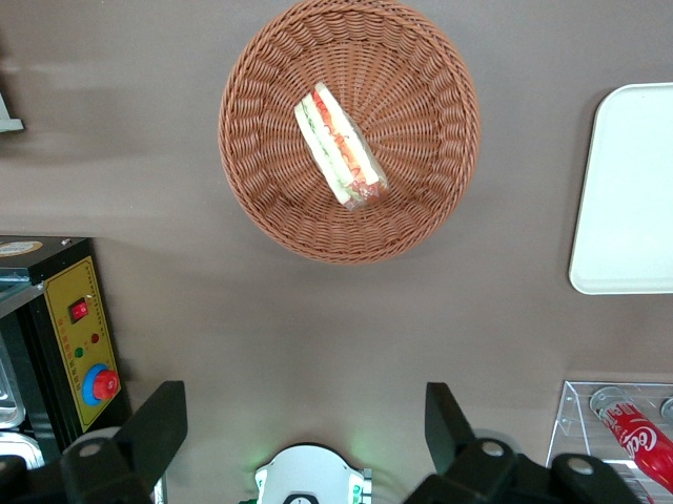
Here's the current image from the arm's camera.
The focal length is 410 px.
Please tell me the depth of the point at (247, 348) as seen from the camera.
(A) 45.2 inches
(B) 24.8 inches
B
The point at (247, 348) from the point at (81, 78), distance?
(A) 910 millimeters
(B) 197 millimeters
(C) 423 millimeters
C
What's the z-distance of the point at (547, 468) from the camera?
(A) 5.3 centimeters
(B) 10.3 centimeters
B
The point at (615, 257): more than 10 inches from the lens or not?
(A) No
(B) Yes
B
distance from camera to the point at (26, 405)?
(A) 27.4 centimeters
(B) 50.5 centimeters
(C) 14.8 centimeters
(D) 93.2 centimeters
B
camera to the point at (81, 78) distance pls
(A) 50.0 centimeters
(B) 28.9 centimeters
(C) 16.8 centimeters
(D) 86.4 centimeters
A
